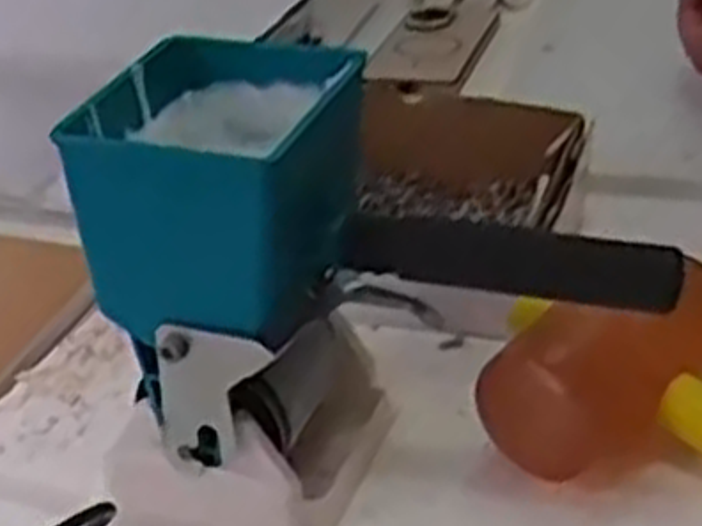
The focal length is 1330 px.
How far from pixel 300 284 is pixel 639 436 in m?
0.161

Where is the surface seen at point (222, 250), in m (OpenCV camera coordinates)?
(-0.048, -0.005, 0.496)

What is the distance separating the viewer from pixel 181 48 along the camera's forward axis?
22.38 inches

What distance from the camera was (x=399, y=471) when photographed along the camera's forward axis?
1.975ft

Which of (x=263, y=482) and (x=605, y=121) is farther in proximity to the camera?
(x=605, y=121)

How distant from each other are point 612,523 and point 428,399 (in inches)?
4.67

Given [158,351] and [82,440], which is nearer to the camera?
[158,351]

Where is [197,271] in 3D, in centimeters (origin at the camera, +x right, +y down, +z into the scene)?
(-5.8, 0.3, 50.3)

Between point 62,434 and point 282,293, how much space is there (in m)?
0.147

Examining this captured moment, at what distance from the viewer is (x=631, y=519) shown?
1.834 ft

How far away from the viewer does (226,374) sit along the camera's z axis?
518mm

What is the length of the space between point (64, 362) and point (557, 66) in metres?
0.521

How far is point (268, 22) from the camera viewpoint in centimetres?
99.9

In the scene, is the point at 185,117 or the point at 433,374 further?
the point at 433,374

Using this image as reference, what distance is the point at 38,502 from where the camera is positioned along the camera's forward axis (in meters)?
0.614

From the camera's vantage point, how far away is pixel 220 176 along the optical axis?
0.482m

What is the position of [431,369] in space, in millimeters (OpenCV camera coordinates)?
(40, 53, 662)

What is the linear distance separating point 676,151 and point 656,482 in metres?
0.429

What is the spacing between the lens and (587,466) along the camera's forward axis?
57.2 centimetres

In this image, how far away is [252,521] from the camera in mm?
553

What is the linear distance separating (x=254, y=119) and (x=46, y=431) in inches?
7.56

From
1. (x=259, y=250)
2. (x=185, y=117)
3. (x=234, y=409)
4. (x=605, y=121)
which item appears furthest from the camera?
(x=605, y=121)

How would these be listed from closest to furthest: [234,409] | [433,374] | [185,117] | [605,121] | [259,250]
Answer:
[259,250]
[234,409]
[185,117]
[433,374]
[605,121]
